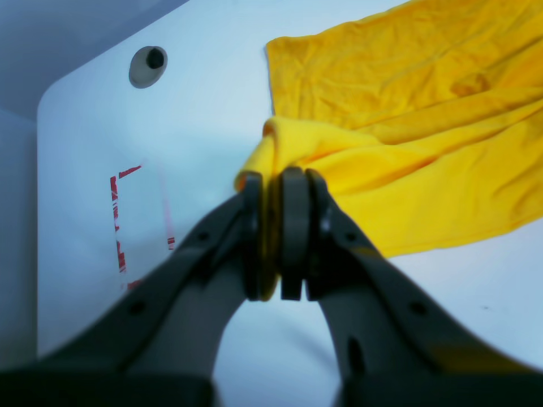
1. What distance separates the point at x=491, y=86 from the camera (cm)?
Estimated at 25.6 centimetres.
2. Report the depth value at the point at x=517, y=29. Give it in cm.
It's roughly 26.5 centimetres from the lens.
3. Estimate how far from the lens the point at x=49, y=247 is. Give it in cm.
Roughly 45.2 centimetres from the viewpoint.
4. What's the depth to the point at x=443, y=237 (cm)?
23.8 centimetres.
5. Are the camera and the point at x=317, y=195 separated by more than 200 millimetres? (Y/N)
N
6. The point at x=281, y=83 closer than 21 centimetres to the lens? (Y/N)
N
